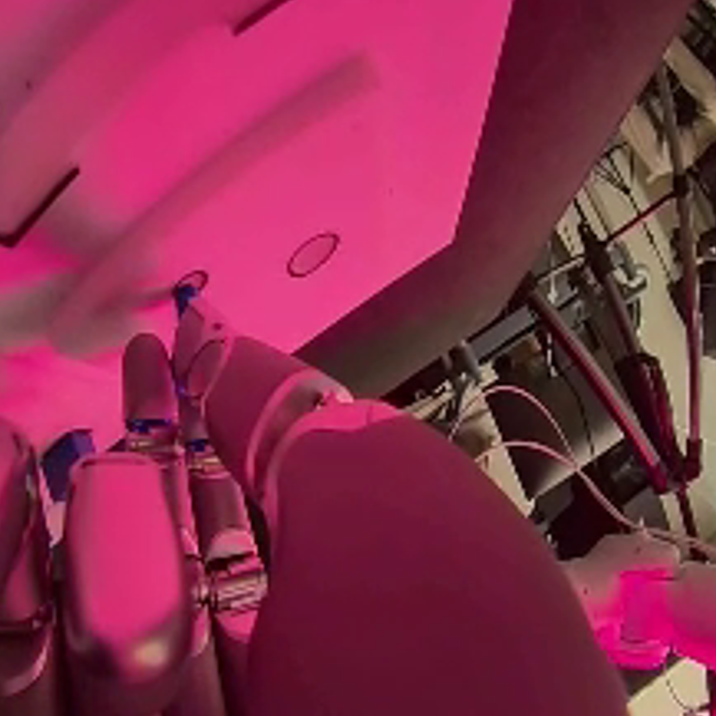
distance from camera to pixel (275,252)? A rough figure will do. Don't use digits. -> sixteen centimetres
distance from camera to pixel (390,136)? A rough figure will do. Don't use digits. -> fifteen centimetres
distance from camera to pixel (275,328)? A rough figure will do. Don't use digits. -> twenty-two centimetres
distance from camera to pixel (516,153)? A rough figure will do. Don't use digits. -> twenty-three centimetres
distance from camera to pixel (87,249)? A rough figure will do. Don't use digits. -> ten centimetres
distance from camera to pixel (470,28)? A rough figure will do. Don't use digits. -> thirteen centimetres
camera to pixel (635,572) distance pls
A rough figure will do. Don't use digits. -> forty-two centimetres
